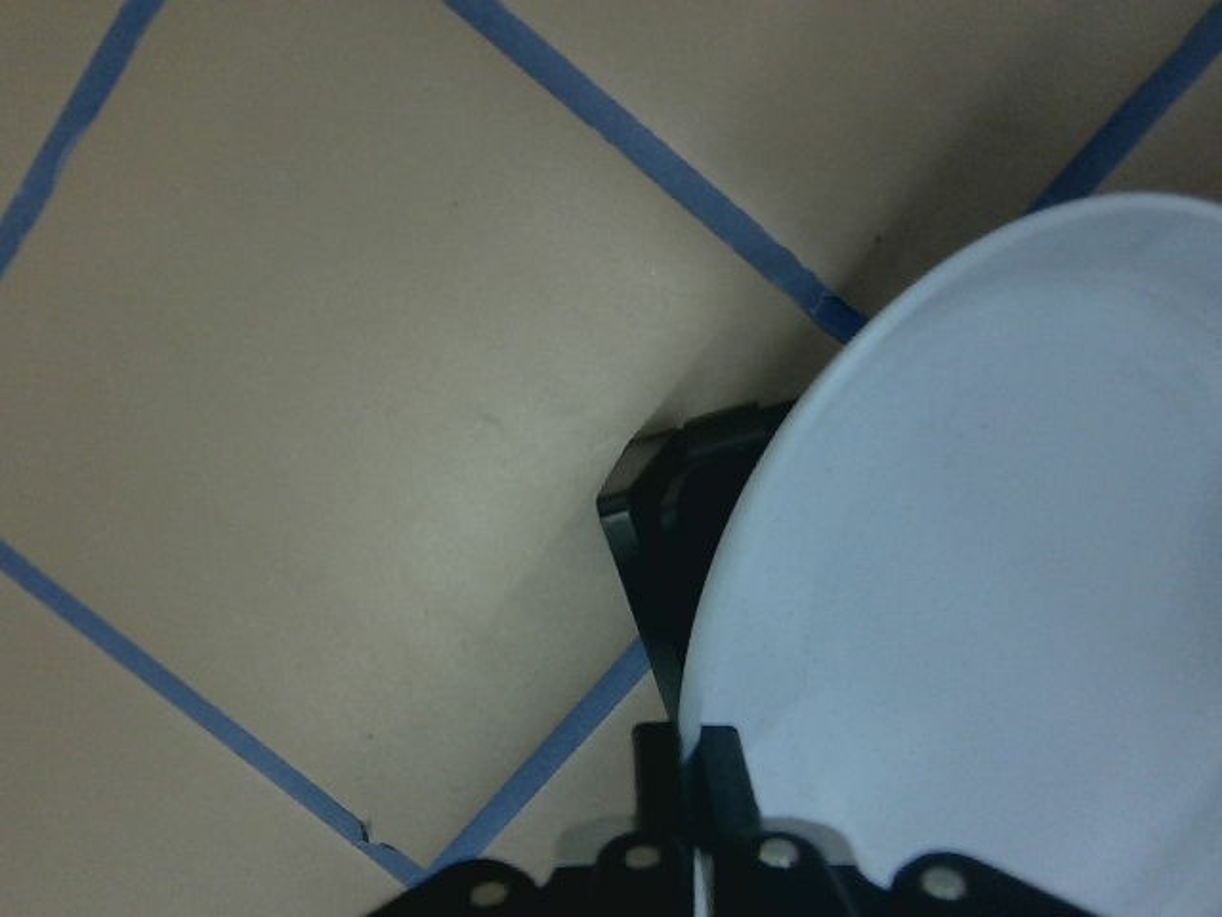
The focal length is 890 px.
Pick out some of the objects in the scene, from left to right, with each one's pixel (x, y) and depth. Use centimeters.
1. blue tape: [121, 39], 25.8 cm
2. blue tape: [627, 671], 28.4 cm
3. blue tape: [800, 281], 25.2 cm
4. blue tape: [1091, 167], 23.8 cm

